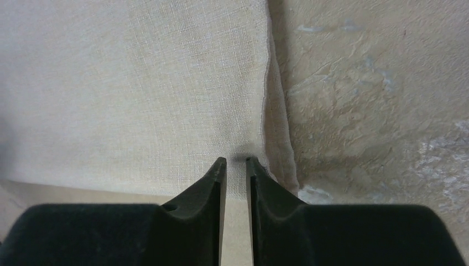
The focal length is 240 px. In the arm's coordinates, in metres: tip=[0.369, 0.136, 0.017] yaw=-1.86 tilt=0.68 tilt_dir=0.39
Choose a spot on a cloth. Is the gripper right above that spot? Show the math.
Cloth: pixel (142, 94)
Going straight down, the gripper lands at: (240, 157)
Error right in the image ≈ -0.076 m
Error up in the image ≈ 0.035 m
Image right, in the arm's axes = (cos(yaw), sin(yaw)) = (cos(-1.86), sin(-1.86)) = (-0.285, -0.958)
Image up, in the arm's axes = (-sin(yaw), cos(yaw)) = (0.958, -0.285)
Move = error right * image right + error up * image up = -0.076 * (-0.285, -0.958) + 0.035 * (0.958, -0.285) = (0.055, 0.063) m
Goal = tip + move = (0.369, 0.136) + (0.055, 0.063) = (0.424, 0.199) m
Length of the move = sqrt(0.055^2 + 0.063^2) = 0.084 m
Lined up (within 0.02 m)? 0.084 >= 0.02, so no
